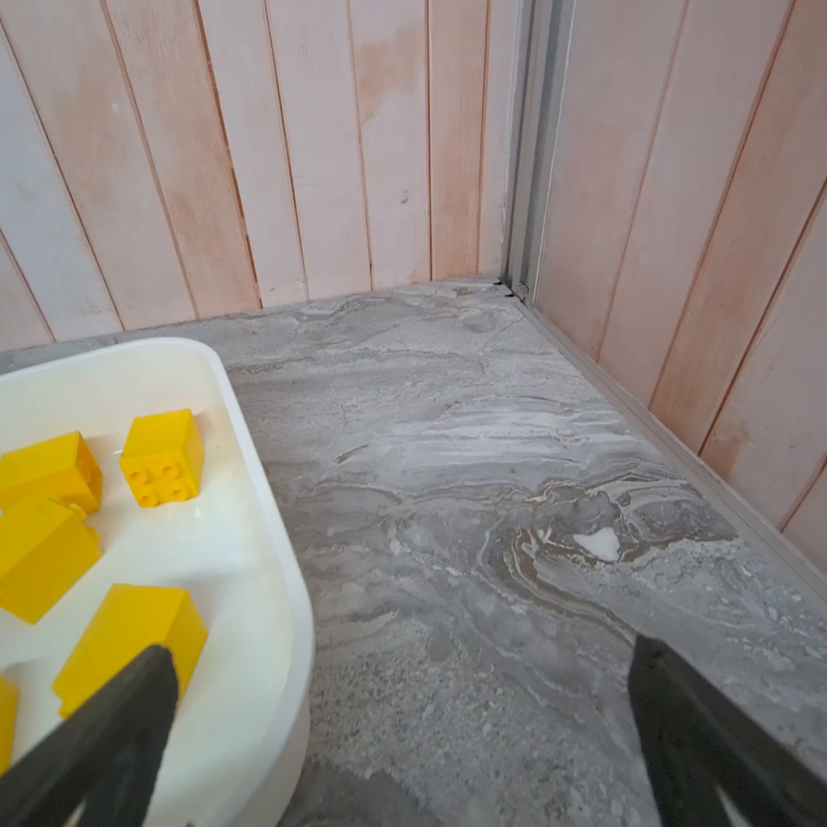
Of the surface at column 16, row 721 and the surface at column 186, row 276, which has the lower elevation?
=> The surface at column 16, row 721
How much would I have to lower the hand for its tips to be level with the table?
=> About 9.9 centimeters
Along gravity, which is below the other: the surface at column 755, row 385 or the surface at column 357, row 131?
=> The surface at column 755, row 385
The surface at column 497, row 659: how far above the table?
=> About 0.0 centimeters
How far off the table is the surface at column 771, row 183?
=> About 12.3 centimeters
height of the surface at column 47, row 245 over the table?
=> About 6.5 centimeters
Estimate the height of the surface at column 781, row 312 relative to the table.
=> About 6.4 centimeters
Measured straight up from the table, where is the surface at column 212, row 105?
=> About 15.5 centimeters
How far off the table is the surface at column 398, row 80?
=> About 16.3 centimeters
